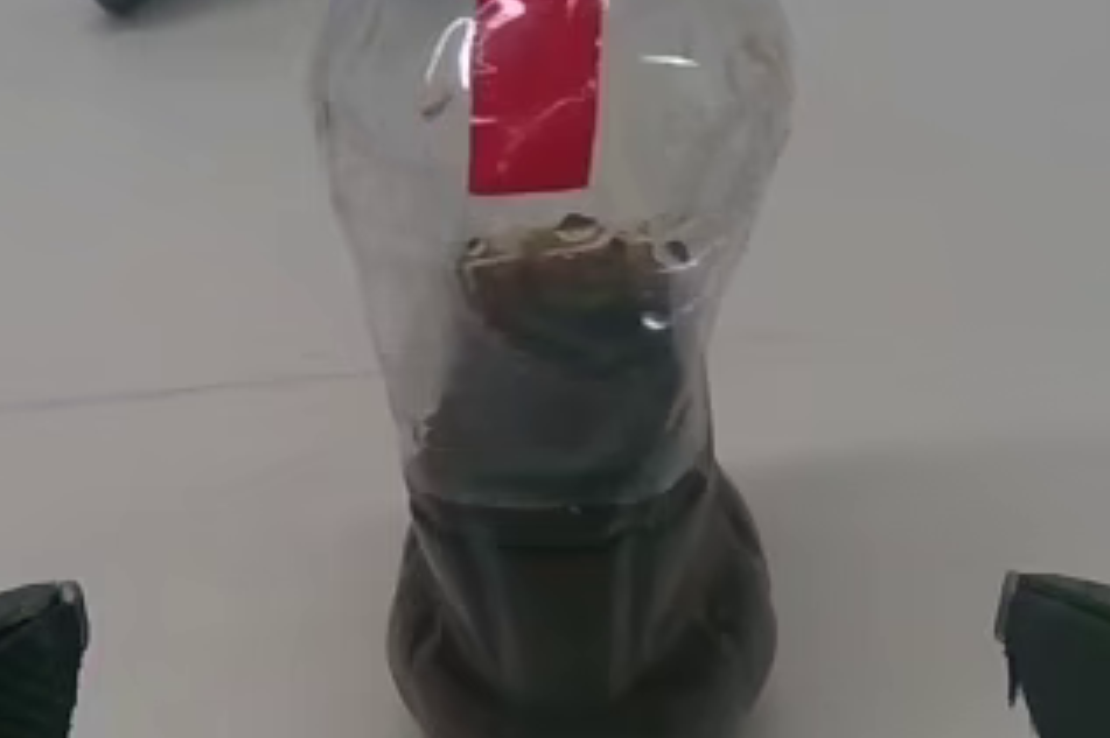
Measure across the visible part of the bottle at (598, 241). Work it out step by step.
Real size ~ 4.3 cm
Endpoints: (351, 241), (744, 241)
Apparent size = 744 - 351 = 393 px
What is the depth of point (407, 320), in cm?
15.2
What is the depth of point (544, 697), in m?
0.174
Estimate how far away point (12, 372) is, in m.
0.314
